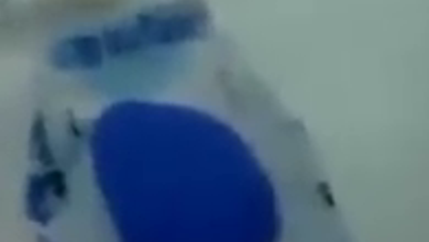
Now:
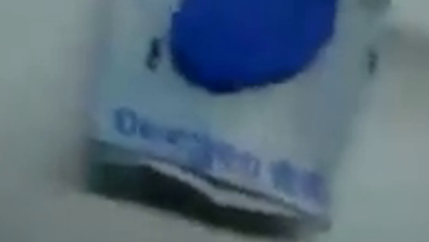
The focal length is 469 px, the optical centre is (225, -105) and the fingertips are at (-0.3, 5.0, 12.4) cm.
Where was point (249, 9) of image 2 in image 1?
[193, 227]
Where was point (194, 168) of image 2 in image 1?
out of view
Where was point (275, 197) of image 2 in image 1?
out of view
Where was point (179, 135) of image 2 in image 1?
out of view
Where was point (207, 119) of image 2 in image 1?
out of view
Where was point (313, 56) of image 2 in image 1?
[275, 224]
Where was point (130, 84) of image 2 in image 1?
out of view
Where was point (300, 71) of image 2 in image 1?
out of view
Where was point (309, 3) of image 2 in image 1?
[237, 178]
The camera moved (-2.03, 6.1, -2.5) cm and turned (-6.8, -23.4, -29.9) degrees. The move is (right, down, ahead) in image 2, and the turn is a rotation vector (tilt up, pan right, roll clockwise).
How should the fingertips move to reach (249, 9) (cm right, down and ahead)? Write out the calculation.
Match in image 1: (193, 227)
Lens distortion: too large to triangulate
Depth by eye ≈ 20.5 cm
Right of the camera = (x - centre x) * depth / focal length = (249 - 225) * 20.5 / 469 = 1.0 cm
Down from the camera = (y - centre y) * depth / focal length = (9 - (-105)) * 20.5 / 469 = 5.0 cm
Offset = (right, down, depth) - fingertips = (1.0, 5.0, 20.5) - (-0.3, 5.0, 12.4) = (1.3, 0.0, 8.1) cm
Is that point where the fingertips would close? no
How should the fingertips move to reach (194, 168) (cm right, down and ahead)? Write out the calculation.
Match in image 1: out of view, so can't triangulate
Depth by eye ≈ 14.0 cm
Right of the camera ≈ -1.1 cm
Down from the camera ≈ 9.3 cm
Offset = (right, down, depth) - fingertips = (-1.1, 9.3, 14.0) - (-0.3, 5.0, 12.4) = (-0.8, 4.3, 1.6) cm
Is that point where the fingertips would close? no
